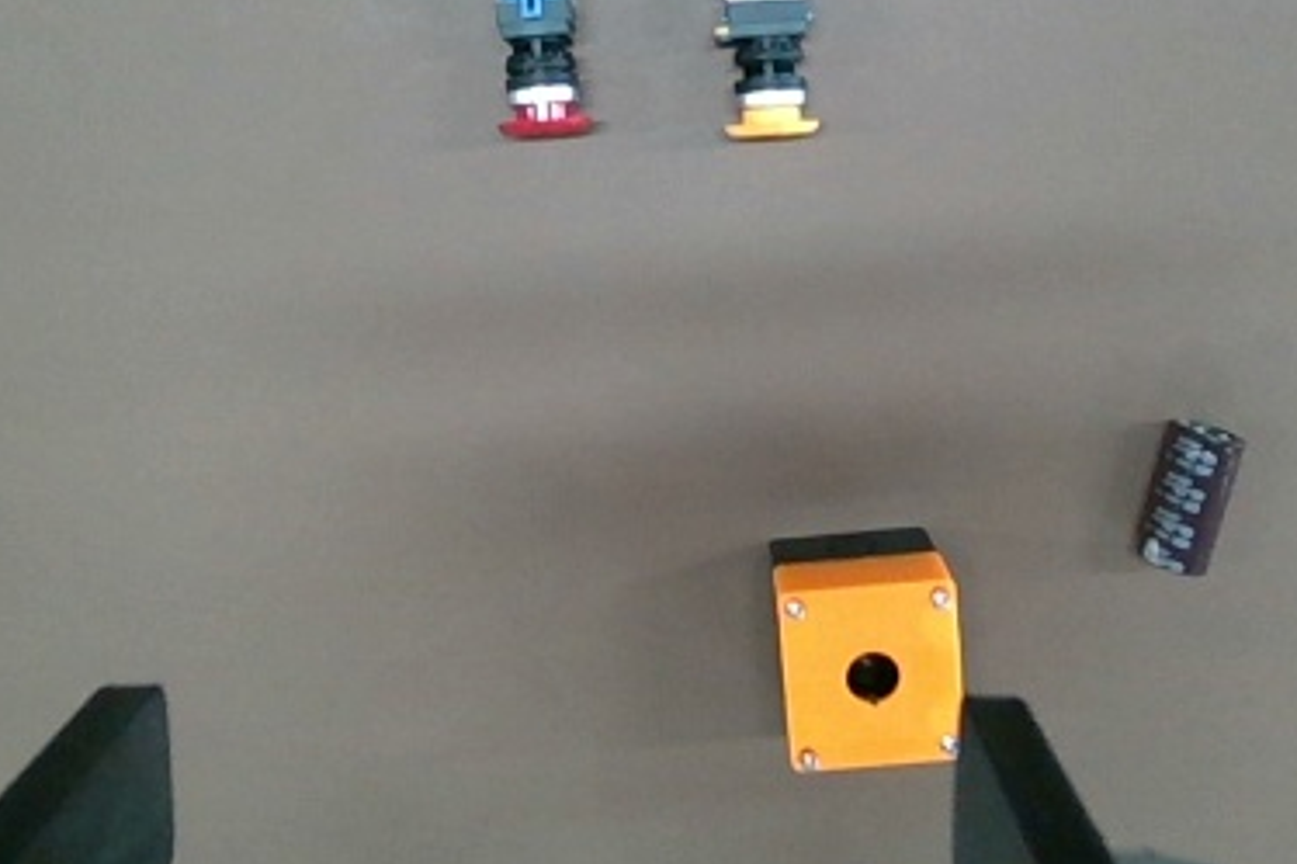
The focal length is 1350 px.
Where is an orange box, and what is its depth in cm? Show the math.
Location: (868, 602)
Edge pixels: (860, 532), (880, 764)
Apparent size = √((880 − 860)² + (764 − 532)²) = 233 px
Actual size ≈ 9.5 cm
Distance from the camera = focal length × actual size / apparent size = 1350 × 9.5 / 233 = 55.0 cm
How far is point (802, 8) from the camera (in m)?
0.541
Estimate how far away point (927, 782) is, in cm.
61.7
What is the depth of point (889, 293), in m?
0.585
